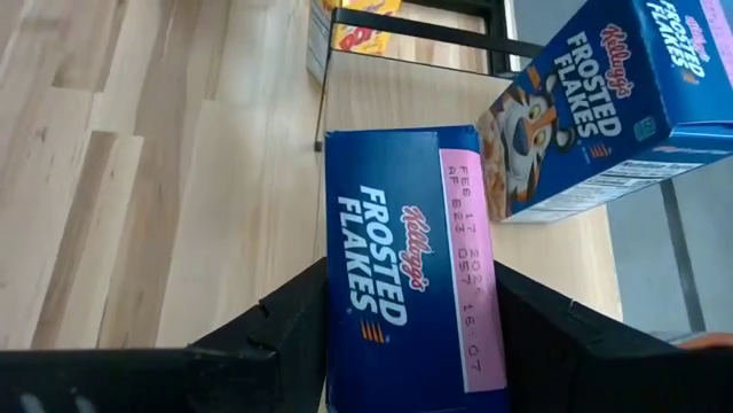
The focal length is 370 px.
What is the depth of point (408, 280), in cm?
8.3
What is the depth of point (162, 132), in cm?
35.3
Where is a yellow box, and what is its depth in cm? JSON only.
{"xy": [355, 39], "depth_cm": 34.0}
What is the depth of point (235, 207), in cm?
34.8
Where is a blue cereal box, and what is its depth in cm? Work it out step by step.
Location: (416, 350)
Endpoints: (329, 270), (493, 269)
Apparent size = √((493 − 329)² + (270 − 269)²) = 164 px
True size ≈ 3.7 cm
Depth = focal length × true size ÷ apparent size = 370 × 3.7 ÷ 164 = 8.3 cm
